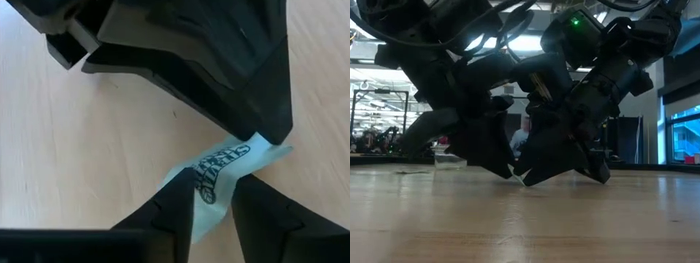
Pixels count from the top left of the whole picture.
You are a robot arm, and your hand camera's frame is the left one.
The sachet at pixel [207, 198] has a depth from the camera of 11.6 cm.
The distance between the lens and point [147, 207] is 7.1 cm.
Of point [300, 218] and point [193, 79], the one with the larger depth is point [193, 79].
Point [314, 8] lies at a distance from the sachet at pixel [207, 198] of about 11.2 cm.
